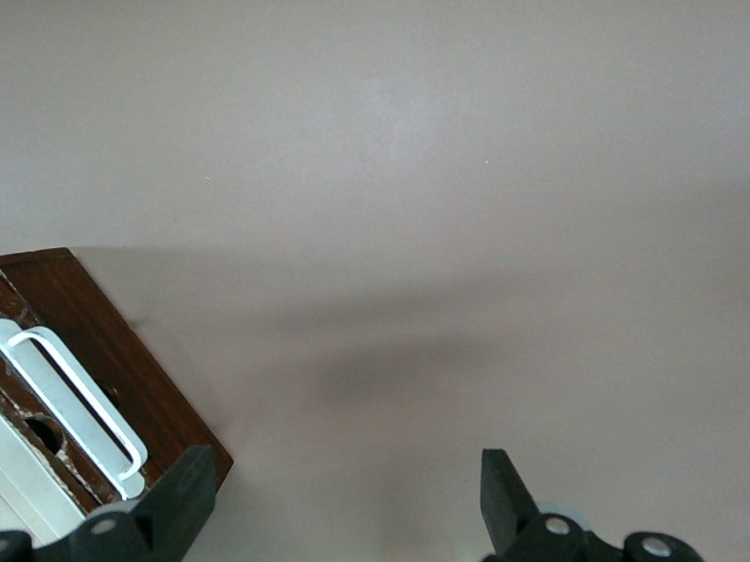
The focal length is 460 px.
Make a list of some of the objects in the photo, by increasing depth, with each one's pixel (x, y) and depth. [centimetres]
white metal handle: [123, 473]; 44.3 cm
dark brown wooden box: [50, 288]; 50.2 cm

